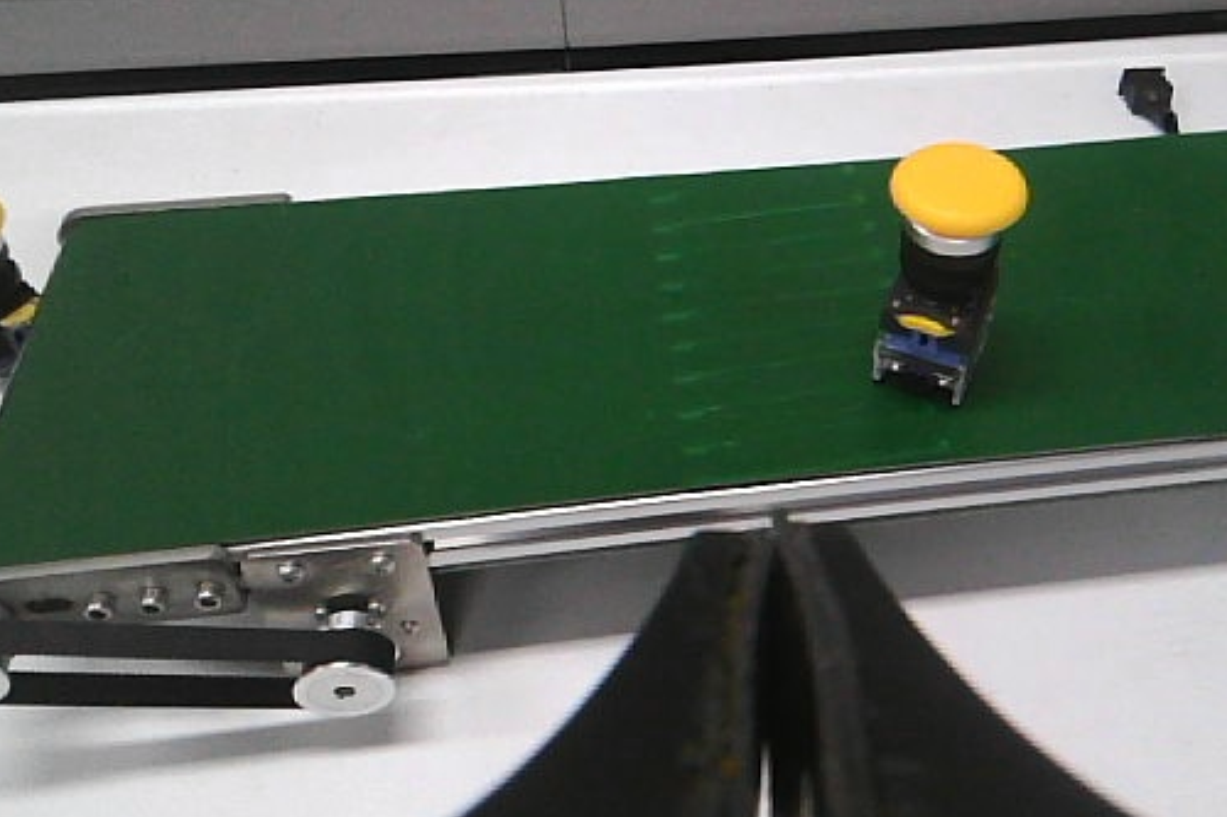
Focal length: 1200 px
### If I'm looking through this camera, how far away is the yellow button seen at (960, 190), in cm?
Roughly 33.5 centimeters

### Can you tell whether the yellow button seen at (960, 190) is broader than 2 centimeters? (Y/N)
Y

